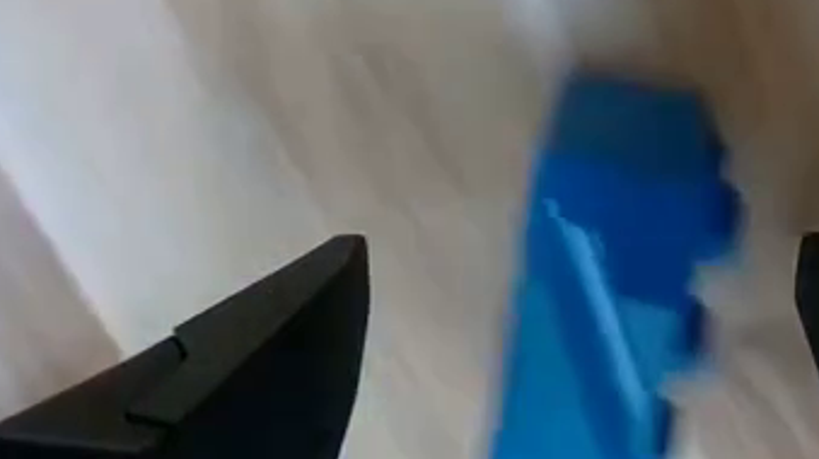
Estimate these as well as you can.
Query: How far is the blue studded block at <612, 310> from where the picture was taken?
A. 0.024 m B. 0.101 m C. 0.049 m
Result: B
Query: How far laterally do the gripper fingers have to travel to be aligned with the blue studded block at <612, 310>?
Result: Right: 0.003 m.
